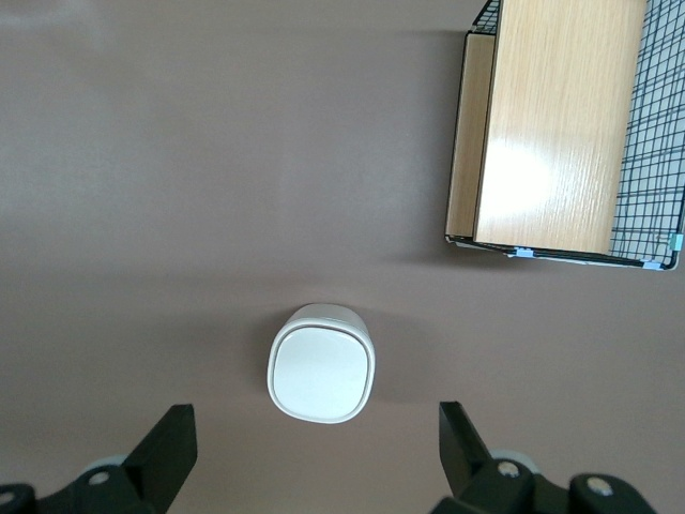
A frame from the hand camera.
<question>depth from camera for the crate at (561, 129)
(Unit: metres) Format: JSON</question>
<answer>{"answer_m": 0.463}</answer>
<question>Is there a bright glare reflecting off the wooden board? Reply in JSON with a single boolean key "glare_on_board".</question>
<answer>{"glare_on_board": true}</answer>
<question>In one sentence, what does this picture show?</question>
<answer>A white container with a rounded-square top stands on a plain grey-brown surface between two black gripper fingers, with a black wire-mesh basket holding light wooden boards at the upper right.</answer>
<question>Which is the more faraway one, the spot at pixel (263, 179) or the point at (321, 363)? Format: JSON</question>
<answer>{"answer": "spot at pixel (263, 179)"}</answer>
